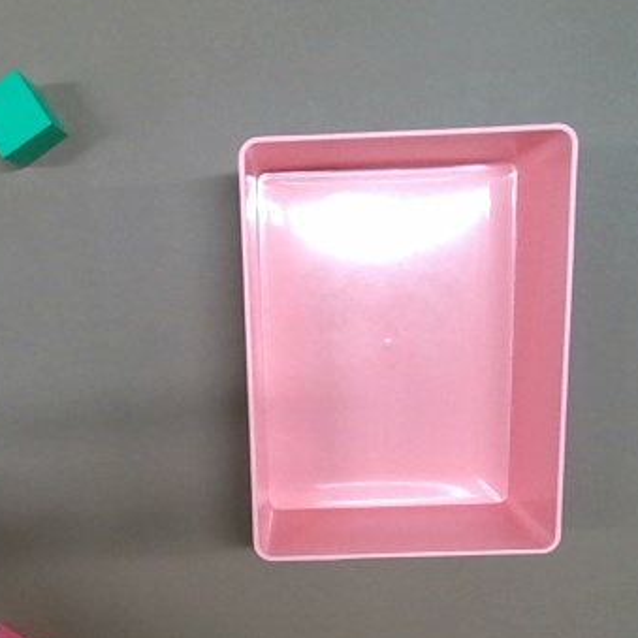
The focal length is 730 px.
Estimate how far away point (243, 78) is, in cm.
60.2
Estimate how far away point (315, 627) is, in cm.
69.8
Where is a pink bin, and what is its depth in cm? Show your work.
Position in the image: (409, 253)
Endpoints: (248, 347), (568, 338)
Span in the image = √((568 - 248)² + (347 - 338)²) = 320 px
Physical span ≈ 25.8 cm
Depth = focal length · physical span / span in the image = 730 · 25.8 / 320 = 58.9 cm
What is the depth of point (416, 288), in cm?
63.0
